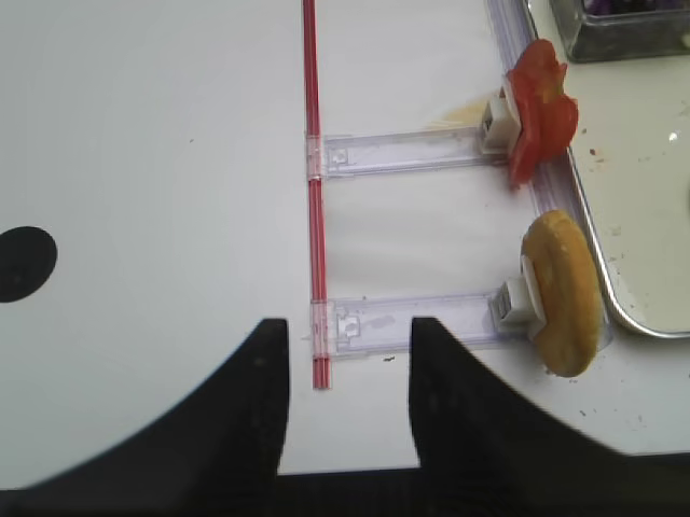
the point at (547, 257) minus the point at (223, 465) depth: 0.23 m.
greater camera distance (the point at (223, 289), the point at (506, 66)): The point at (506, 66).
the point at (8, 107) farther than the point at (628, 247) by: 0.09 m.
